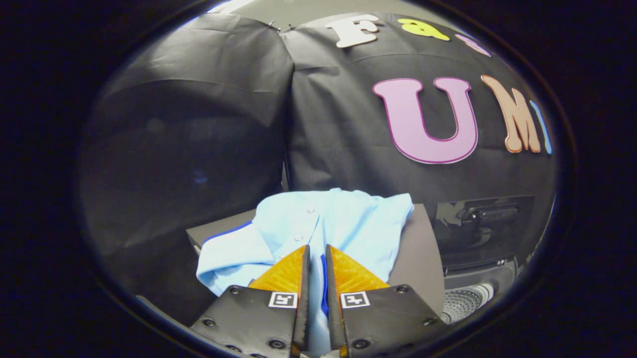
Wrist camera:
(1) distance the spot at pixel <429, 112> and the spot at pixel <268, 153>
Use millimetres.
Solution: 474 millimetres
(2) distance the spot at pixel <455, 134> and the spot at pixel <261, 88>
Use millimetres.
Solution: 554 millimetres
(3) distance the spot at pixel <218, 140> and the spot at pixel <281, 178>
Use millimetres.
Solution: 257 millimetres
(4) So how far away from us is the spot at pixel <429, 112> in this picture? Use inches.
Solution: 13.1 inches
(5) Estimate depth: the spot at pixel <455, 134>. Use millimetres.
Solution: 310 millimetres
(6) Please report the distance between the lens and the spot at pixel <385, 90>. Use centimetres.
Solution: 37.3 centimetres
